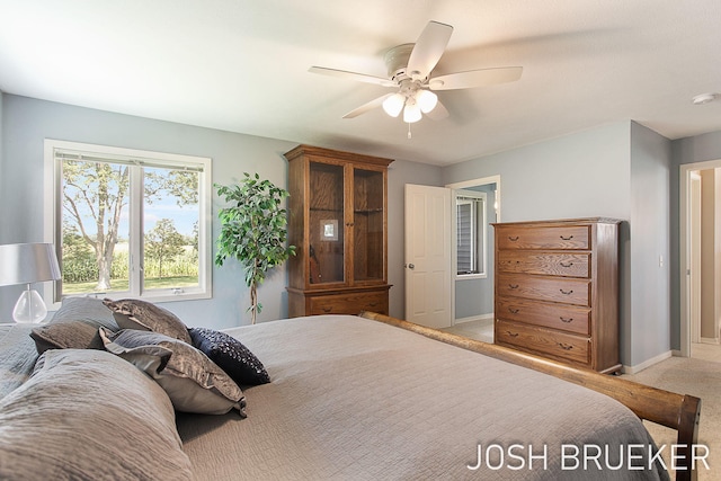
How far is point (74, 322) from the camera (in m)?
1.141
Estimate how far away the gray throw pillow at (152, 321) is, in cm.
135.6
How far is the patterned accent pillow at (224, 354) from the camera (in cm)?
133.2
